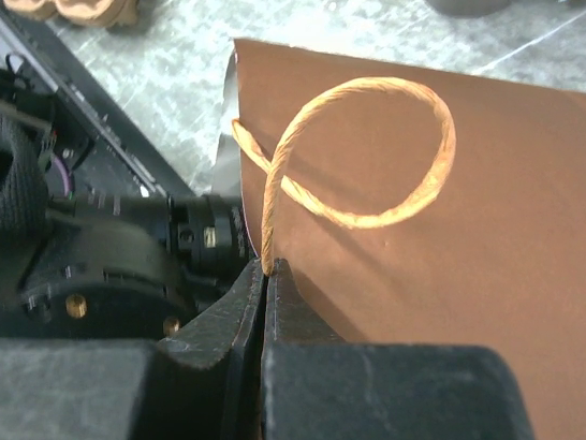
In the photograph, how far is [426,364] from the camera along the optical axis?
0.108 ft

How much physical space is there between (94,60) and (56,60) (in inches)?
3.28

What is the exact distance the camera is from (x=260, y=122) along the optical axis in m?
0.169

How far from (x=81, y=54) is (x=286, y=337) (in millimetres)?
638

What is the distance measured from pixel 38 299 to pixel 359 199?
0.119 m

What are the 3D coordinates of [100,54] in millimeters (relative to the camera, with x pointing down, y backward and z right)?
(-228, -567, -265)

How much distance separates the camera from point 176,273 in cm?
11.9

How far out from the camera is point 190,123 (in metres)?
0.502

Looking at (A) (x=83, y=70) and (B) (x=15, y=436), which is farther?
(A) (x=83, y=70)

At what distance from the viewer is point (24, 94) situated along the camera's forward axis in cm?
54.3

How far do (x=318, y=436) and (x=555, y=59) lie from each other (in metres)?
0.429

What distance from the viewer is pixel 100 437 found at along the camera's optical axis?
29 mm

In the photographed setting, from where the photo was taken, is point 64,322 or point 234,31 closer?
point 64,322

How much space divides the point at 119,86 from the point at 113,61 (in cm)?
3.9

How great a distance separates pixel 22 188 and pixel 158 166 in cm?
40.1

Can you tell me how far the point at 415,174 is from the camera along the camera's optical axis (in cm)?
18.6

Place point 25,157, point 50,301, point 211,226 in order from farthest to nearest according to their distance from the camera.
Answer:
point 211,226 → point 25,157 → point 50,301

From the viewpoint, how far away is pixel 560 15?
1.188 ft

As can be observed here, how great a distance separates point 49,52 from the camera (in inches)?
24.09

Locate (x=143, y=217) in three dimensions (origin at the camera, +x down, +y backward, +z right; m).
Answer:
(-0.001, -0.170, -0.061)

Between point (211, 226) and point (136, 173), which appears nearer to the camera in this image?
point (211, 226)

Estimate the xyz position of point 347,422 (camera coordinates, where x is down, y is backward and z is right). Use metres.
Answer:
(0.014, -0.030, 0.004)

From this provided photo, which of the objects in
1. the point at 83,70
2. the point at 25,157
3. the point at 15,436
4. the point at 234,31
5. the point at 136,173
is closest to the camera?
the point at 15,436
